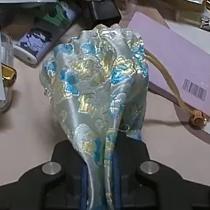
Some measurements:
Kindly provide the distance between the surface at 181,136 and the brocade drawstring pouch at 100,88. ~9.3 cm
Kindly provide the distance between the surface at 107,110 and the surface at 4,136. ~8.0 cm
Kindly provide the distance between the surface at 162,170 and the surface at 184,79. ~12.3 cm
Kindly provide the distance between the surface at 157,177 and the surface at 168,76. ~9.8 cm
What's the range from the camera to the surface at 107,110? ~9.8 cm
